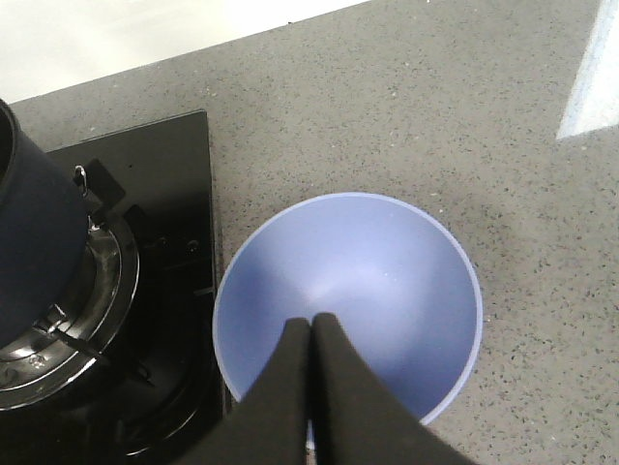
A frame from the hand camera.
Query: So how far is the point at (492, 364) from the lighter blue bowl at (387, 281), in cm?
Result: 8.4 cm
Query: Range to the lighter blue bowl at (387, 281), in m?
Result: 0.330 m
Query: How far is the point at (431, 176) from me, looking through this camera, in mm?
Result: 388 mm
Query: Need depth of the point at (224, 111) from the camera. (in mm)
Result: 479 mm
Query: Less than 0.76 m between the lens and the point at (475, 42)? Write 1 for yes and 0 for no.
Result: 1
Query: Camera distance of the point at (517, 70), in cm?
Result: 43.3 cm
